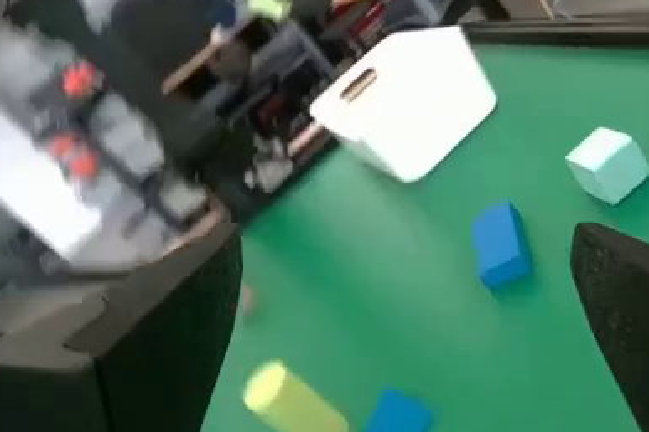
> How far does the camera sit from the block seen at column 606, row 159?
approx. 0.307 metres
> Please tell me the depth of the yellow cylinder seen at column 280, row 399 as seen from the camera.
approx. 0.289 metres
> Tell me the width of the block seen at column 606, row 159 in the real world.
approx. 0.039 metres
